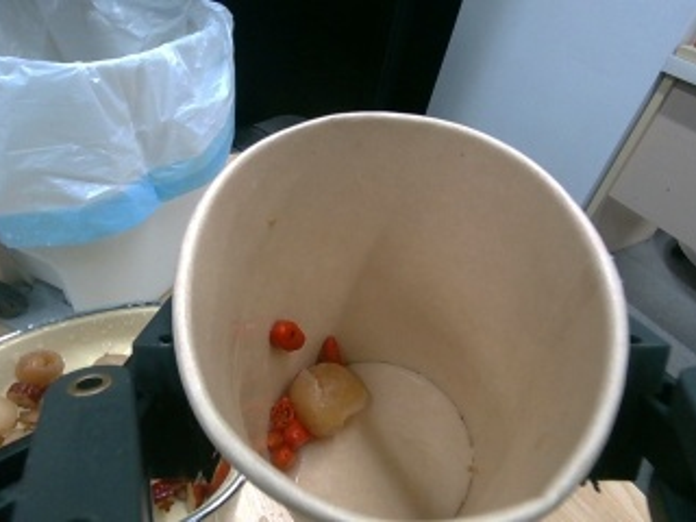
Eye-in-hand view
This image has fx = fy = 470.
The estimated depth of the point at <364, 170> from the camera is 10.3 cm.
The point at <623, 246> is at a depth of 174.9 cm.
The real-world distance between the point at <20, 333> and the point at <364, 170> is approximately 26.1 cm.
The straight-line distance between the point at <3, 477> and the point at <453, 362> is 10.7 cm.
